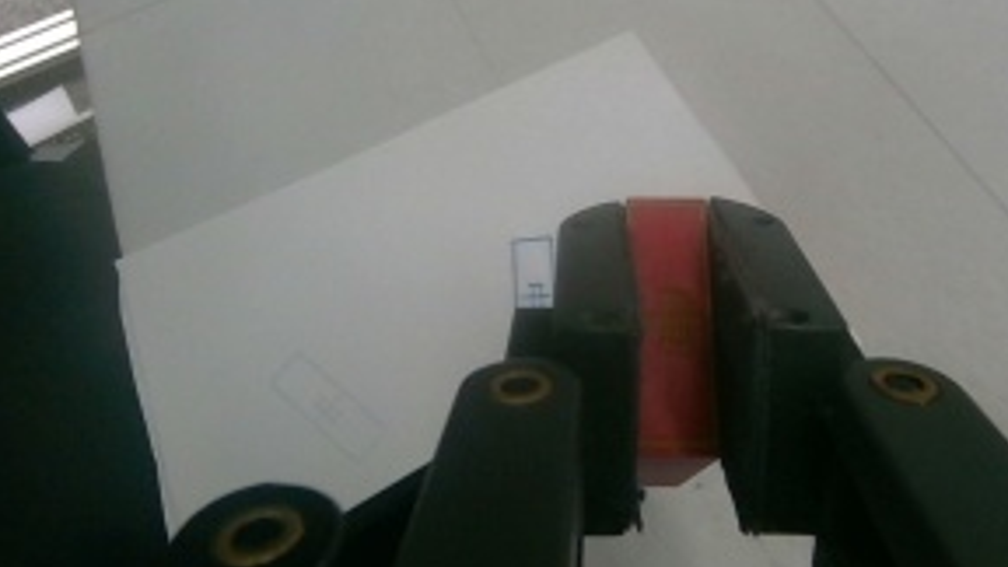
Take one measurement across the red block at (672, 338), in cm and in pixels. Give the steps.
True size: about 3.9 cm
Edges: (666, 202), (680, 482)
Size in pixels = sqrt((680 - 666)^2 + (482 - 202)^2) = 280 px
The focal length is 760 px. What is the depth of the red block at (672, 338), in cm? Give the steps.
Depth = focal length * true size / size in pixels = 760 * 3.9 / 280 = 10.6 cm
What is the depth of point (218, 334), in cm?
18.0
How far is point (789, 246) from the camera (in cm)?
9.4
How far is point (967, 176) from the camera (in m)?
0.185
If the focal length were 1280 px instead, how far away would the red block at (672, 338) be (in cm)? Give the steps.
Depth = focal length * true size / size in pixels = 1280 * 3.9 / 280 = 17.8 cm
